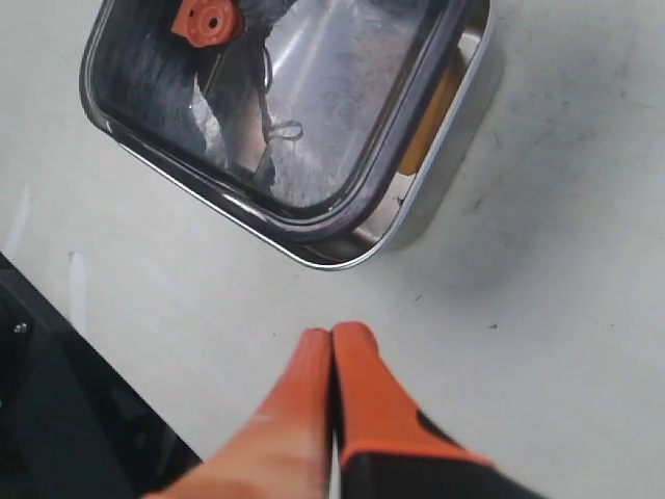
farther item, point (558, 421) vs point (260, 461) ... point (558, 421)
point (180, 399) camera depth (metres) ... 0.345
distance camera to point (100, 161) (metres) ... 0.425
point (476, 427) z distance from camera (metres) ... 0.241
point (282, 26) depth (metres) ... 0.233
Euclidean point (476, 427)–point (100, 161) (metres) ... 0.349
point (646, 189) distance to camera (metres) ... 0.215
